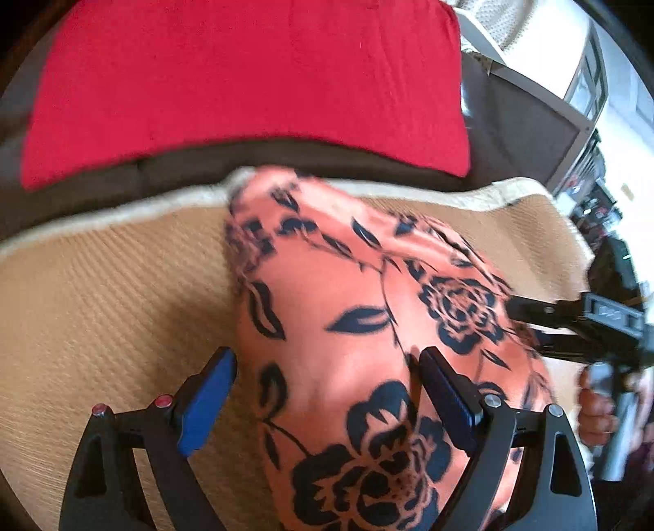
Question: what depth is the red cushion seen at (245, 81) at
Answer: 26.4 centimeters

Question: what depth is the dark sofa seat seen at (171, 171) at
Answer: 28.6 centimeters

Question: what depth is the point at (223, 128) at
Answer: 28.3 centimeters

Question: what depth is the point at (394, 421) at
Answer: 8.7 centimeters

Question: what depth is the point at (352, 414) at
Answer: 8.8 centimeters

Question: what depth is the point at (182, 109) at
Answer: 24.4 centimeters

